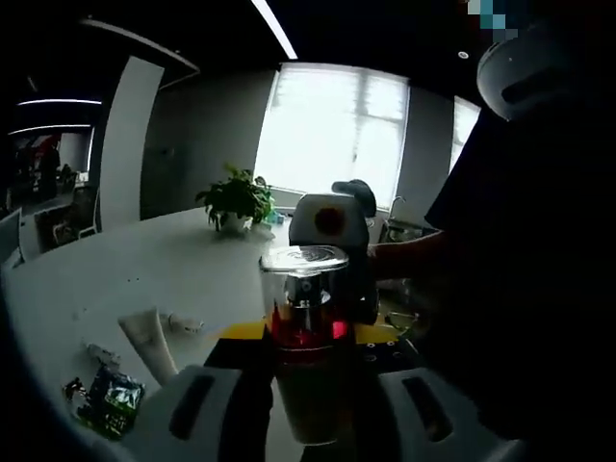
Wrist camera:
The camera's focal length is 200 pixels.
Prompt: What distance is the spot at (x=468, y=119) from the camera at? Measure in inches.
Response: about 71.2 inches

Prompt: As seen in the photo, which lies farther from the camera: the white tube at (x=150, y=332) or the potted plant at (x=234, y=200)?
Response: the potted plant

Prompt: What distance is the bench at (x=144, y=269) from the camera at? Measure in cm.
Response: about 50.4 centimeters

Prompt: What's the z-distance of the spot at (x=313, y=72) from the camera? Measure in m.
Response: about 2.088 meters

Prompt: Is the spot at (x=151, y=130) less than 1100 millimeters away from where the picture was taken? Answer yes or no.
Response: no

